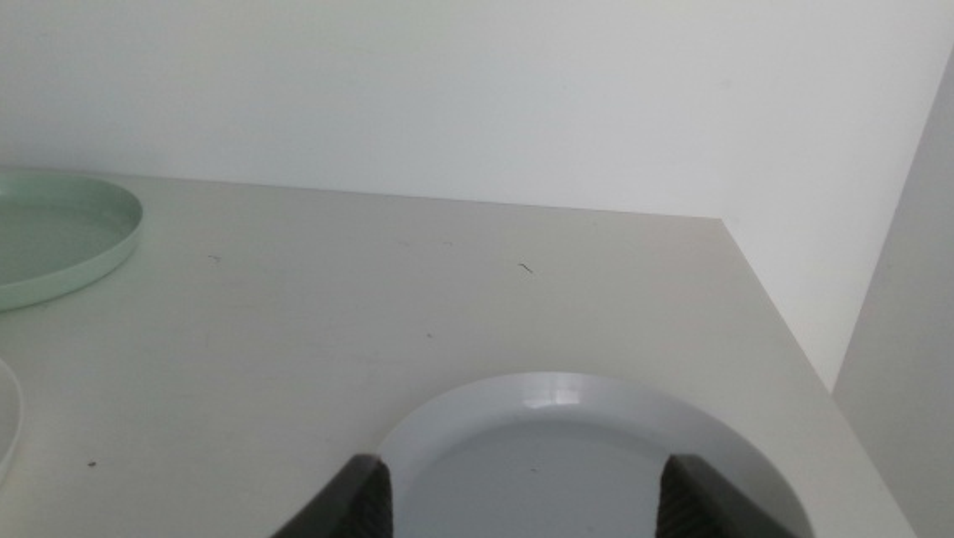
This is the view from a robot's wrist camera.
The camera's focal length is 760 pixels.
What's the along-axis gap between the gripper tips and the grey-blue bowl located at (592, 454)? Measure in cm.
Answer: Still 21.8 centimetres.
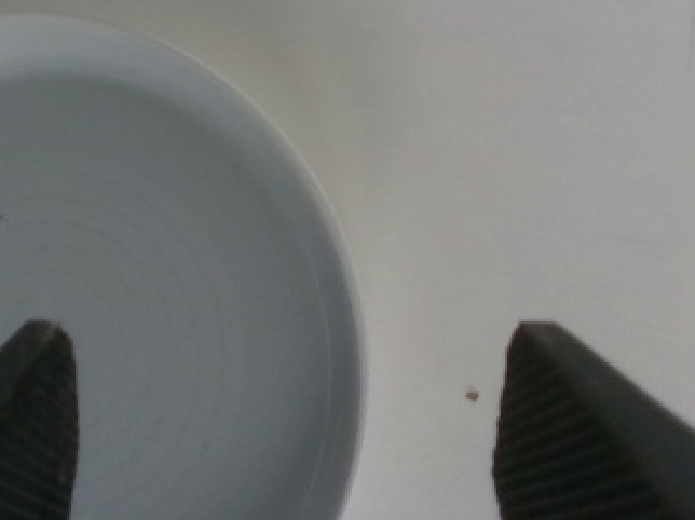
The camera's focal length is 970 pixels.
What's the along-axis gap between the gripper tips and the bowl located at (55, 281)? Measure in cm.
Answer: Still 13.9 centimetres.
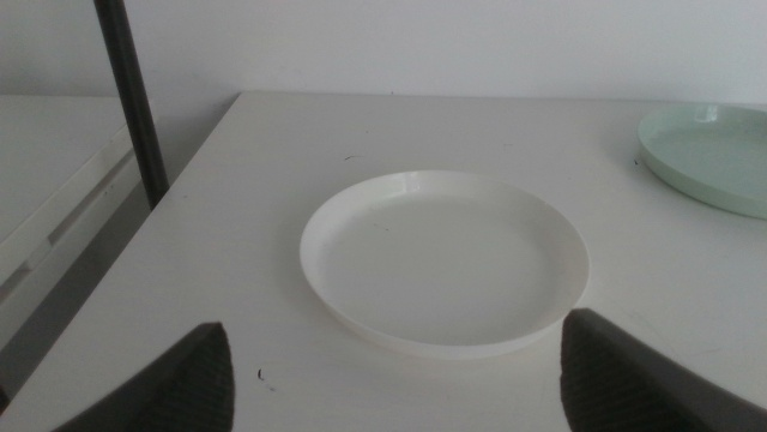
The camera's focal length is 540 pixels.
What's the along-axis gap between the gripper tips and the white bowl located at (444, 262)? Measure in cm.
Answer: Still 24.5 centimetres.
